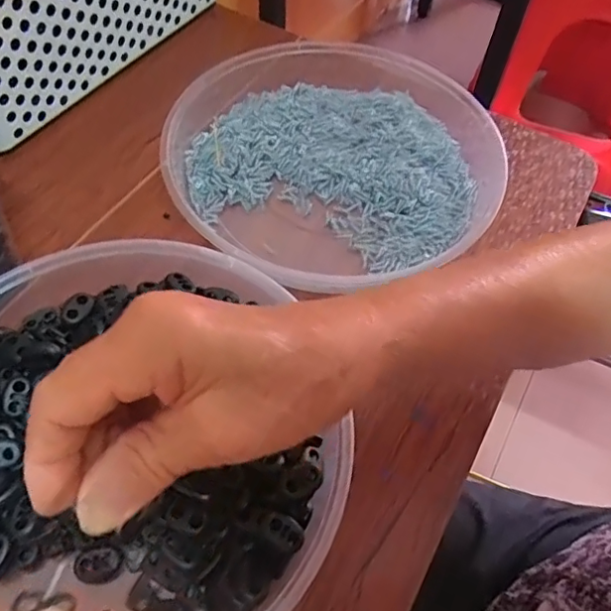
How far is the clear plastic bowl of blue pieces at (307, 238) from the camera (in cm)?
41.5
